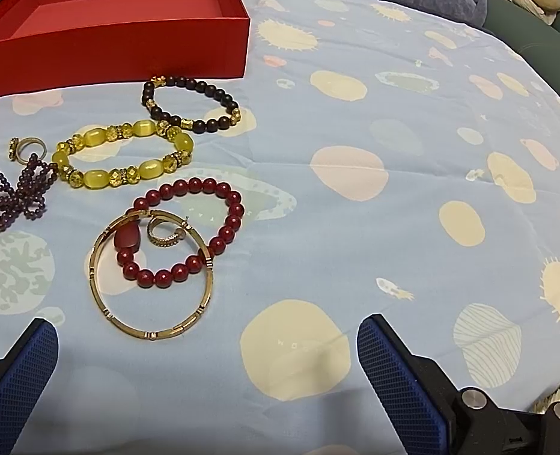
(1) please estimate depth for the spot at column 472, row 386
Solution: 14.7 centimeters
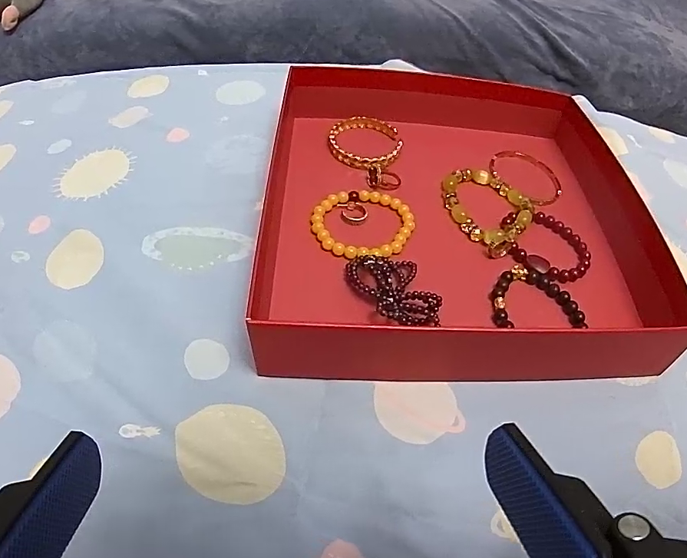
(2) please estimate depth for the tablecloth at column 104, row 285
Solution: 25.9 centimeters
